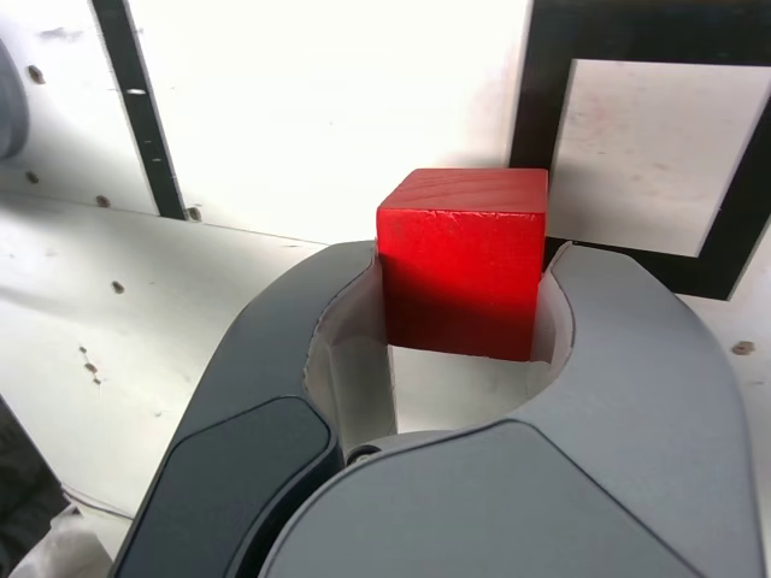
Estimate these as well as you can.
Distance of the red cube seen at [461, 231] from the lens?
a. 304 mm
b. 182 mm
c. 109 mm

c

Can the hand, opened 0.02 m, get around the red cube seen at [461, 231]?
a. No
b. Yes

a

